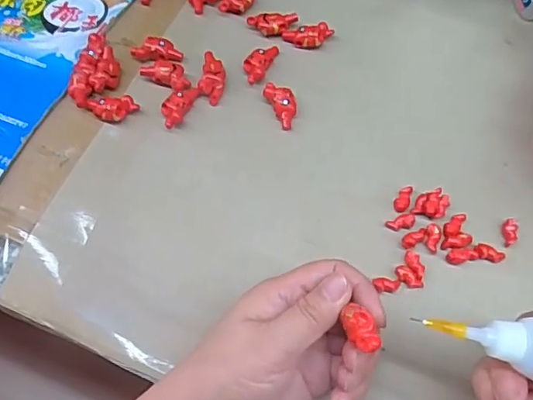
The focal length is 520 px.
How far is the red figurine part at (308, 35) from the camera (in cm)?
39.8
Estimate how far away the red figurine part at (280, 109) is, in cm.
37.3
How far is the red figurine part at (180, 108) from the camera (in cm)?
37.6
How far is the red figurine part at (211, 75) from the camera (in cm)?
38.6
